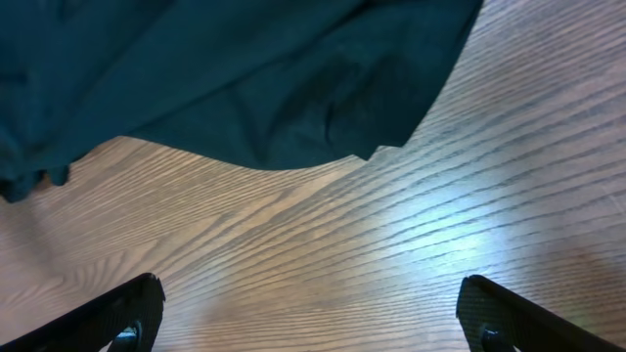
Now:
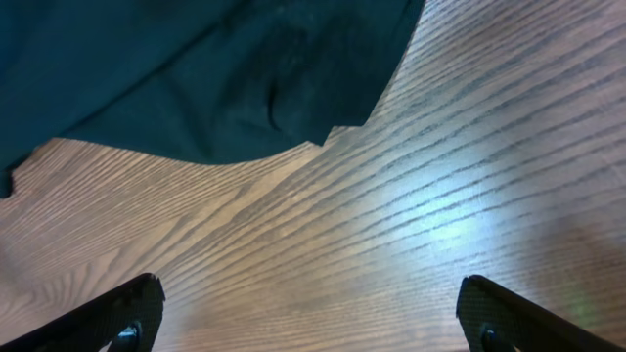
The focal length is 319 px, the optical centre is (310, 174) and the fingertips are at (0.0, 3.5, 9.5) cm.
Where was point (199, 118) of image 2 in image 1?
[256, 129]
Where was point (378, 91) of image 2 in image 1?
[417, 119]
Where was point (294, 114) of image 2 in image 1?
[348, 132]
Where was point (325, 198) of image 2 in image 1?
[358, 206]
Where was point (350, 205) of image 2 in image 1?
[381, 214]
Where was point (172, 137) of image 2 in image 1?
[229, 143]
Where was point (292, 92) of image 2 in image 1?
[347, 114]
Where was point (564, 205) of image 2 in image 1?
[569, 227]
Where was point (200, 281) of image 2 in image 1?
[230, 275]
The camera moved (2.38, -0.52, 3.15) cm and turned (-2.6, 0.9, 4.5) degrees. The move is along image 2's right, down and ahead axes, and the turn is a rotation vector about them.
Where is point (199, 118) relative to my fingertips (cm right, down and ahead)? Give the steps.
Match in image 1: (256, 129)
Lens distortion: small
Corrected for the turn = (256, 129) rotated by (2.6, -0.9, -4.5) degrees = (246, 119)
Disparity in x = 246 - 199 = 47 px
Pixels from centre = 246 - 310 = -64 px
Depth = (focal length · move right - pixels from centre · move ahead) / disparity = (319 · 2.38 - (-64) · 3.15) / 47 = (759.22 - (-201.6)) / 47 = 960.82 / 47 = 20.4 cm
Right of the camera = (x - centre x) · depth / focal length = (199 - 310) · 20.4 / 319 = -7.1 cm
Down from the camera = (y - centre y) · depth / focal length = (118 - 174) · 20.4 / 319 = -3.6 cm
Offset = (right, down, depth) - fingertips = (-7.1, -3.6, 20.4) - (0.0, 3.5, 9.5) = (-7.1, -7.1, 10.9) cm
Would the fingertips close on that exact spot? no
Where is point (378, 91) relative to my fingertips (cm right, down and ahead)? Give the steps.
Match in image 1: (417, 119)
Lens distortion: small
Corrected for the turn = (417, 119) rotated by (2.6, -0.9, -4.5) degrees = (407, 96)
Disparity in x = 407 - 378 = 29 px
Pixels from centre = 407 - 310 = 97 px
Depth = (focal length · move right - pixels from centre · move ahead) / disparity = (319 · 2.38 - 97 · 3.15) / 29 = (759.22 - 305.55) / 29 = 453.67 / 29 = 15.6 cm
Right of the camera = (x - centre x) · depth / focal length = (378 - 310) · 15.6 / 319 = 3.3 cm
Down from the camera = (y - centre y) · depth / focal length = (91 - 174) · 15.6 / 319 = -4.1 cm
Offset = (right, down, depth) - fingertips = (3.3, -4.1, 15.6) - (0.0, 3.5, 9.5) = (3.3, -7.6, 6.1) cm
Would the fingertips close on that exact spot? no
